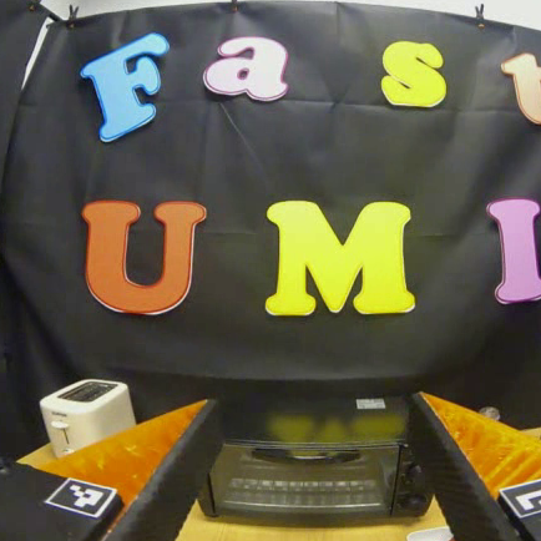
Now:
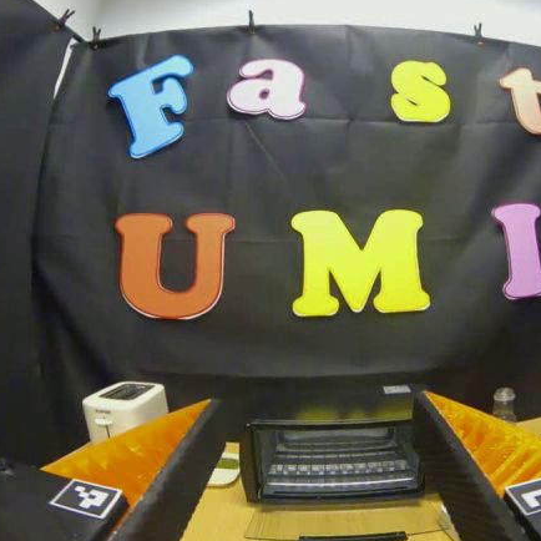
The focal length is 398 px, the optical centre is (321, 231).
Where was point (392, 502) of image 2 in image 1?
[355, 523]
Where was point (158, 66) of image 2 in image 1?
[133, 45]
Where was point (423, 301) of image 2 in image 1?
[407, 302]
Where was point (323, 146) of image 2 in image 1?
[305, 131]
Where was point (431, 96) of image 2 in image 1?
[426, 79]
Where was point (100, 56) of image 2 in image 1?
[75, 35]
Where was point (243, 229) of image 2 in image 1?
[215, 220]
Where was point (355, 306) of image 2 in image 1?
[334, 305]
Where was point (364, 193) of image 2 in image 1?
[348, 183]
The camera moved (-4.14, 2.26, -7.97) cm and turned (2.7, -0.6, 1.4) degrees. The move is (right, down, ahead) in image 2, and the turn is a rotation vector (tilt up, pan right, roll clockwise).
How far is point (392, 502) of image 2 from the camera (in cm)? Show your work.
In image 1: (355, 523)
Lens distortion: too large to triangulate
Depth by eye ≈ 48.4 cm
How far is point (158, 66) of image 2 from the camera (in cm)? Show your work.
In image 1: (133, 45)
Lens distortion: too large to triangulate
Depth by eye ≈ 102.8 cm
